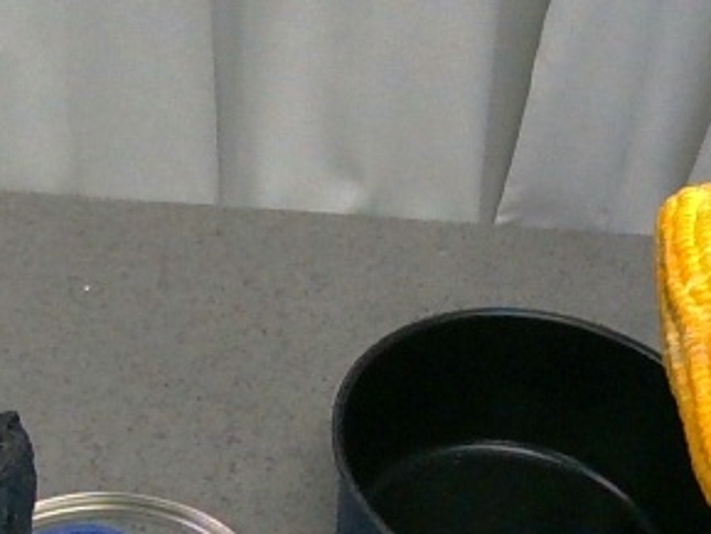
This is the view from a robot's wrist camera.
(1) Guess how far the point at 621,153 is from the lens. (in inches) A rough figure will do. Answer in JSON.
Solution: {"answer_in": 27}
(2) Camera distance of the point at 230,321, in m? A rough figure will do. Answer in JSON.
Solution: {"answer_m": 0.60}
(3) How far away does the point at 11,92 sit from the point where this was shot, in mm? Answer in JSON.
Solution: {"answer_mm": 669}
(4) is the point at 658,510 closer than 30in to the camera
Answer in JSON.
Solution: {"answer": true}
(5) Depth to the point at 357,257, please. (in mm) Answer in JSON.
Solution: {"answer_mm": 668}
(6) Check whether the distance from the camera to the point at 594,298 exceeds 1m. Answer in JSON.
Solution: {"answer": false}
